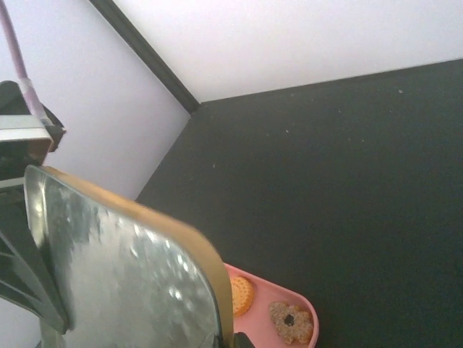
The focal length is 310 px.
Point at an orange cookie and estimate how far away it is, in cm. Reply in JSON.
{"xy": [241, 286], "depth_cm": 37.7}
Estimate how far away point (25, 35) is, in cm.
61.0
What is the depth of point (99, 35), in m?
0.706
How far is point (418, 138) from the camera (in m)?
0.374
